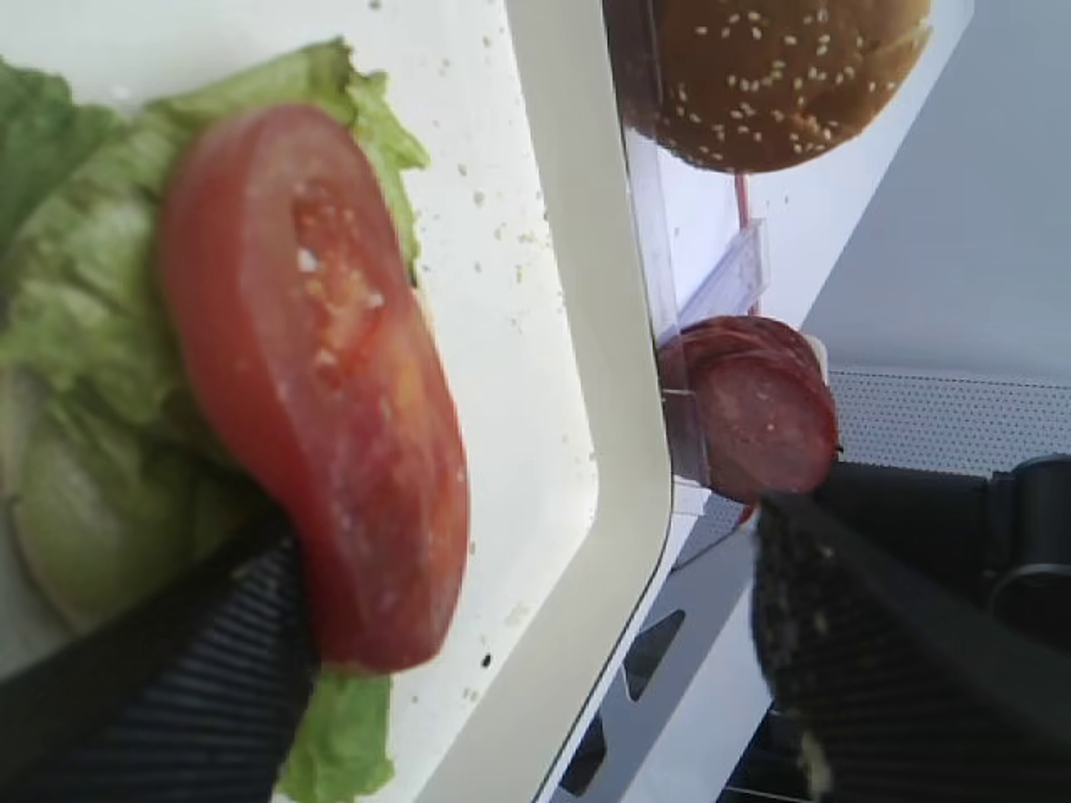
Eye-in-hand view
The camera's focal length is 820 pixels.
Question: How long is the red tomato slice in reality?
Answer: 0.082 meters.

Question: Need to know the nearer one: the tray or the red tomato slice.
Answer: The red tomato slice.

